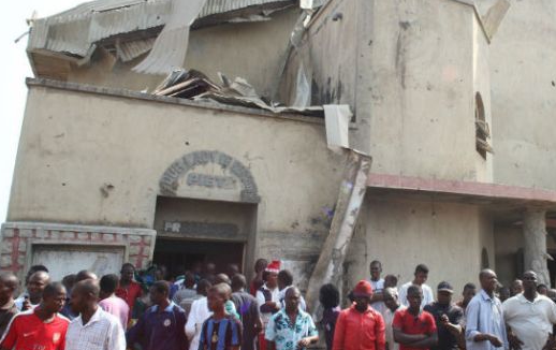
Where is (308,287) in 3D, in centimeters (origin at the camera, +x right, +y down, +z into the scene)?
(52, 189, 973)

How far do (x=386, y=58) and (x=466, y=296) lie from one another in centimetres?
535

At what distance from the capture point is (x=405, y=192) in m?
10.3

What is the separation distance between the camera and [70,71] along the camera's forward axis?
15526 mm

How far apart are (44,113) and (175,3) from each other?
677cm

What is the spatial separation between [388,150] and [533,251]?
3.46m

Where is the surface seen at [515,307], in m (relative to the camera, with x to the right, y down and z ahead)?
(2.62, 1.46, 6.18)

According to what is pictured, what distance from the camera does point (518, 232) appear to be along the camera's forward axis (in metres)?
14.5

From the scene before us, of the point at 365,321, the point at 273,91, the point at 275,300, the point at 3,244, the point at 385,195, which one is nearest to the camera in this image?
the point at 365,321

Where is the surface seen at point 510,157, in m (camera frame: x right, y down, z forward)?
(6.58, -0.50, 15.77)

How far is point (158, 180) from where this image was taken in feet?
31.6

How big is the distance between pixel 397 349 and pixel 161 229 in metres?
4.68

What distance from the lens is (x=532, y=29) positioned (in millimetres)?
16538

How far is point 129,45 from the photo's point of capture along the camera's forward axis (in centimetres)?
1523

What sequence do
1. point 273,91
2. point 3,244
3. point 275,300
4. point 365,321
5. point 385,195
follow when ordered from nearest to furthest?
point 365,321 < point 275,300 < point 3,244 < point 385,195 < point 273,91

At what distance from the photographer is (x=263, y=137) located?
1028 centimetres

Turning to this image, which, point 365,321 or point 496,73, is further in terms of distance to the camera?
point 496,73

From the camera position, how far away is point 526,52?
1637 cm

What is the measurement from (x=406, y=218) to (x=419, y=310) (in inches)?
184

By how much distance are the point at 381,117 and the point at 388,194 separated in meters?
1.51

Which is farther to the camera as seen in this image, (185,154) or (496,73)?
(496,73)

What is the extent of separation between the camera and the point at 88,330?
4430 mm

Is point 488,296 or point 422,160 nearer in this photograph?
point 488,296
